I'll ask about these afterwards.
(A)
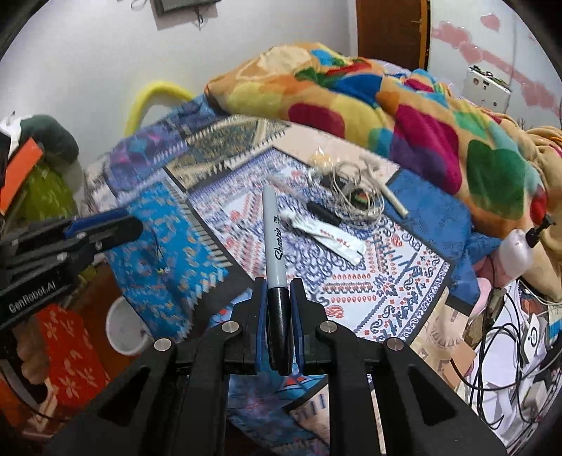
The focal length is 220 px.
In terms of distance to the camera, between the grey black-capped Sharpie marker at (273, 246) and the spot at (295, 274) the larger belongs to the spot at (295, 274).
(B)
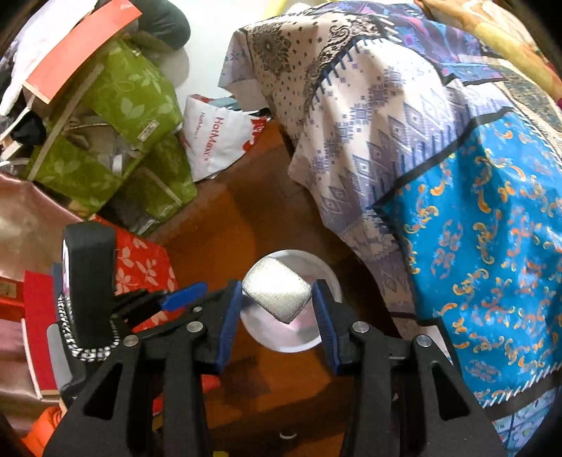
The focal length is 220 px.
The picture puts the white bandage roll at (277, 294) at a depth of 10.9cm.
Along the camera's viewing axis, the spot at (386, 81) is 11.5cm out.
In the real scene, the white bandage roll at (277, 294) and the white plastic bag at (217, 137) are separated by 70.2cm, point to point.
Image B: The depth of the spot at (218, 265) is 65.0cm.
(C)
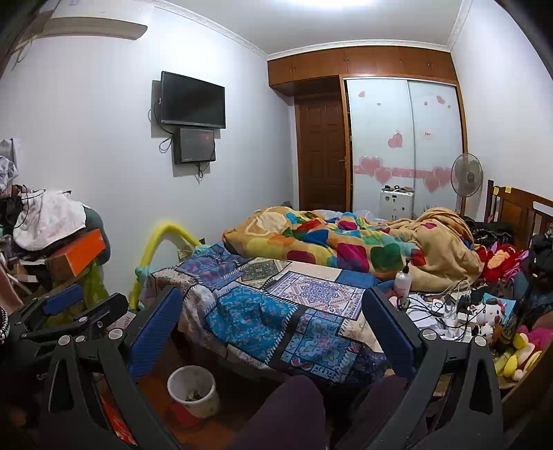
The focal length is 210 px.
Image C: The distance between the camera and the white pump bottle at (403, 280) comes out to 66.7cm.
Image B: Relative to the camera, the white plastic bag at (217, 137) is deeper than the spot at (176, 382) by 63.4cm.
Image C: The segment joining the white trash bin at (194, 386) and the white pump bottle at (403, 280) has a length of 93.9cm.
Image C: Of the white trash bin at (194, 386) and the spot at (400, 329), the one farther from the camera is the white trash bin at (194, 386).
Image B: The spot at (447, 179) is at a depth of 11.8cm.
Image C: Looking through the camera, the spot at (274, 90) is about 263.2cm away.
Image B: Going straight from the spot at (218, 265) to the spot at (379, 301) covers 47.1cm.
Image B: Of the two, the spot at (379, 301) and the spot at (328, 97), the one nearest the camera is the spot at (328, 97).
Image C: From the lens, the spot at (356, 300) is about 61.2cm away.
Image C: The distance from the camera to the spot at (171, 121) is 128.1cm.
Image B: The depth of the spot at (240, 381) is 50.5cm.
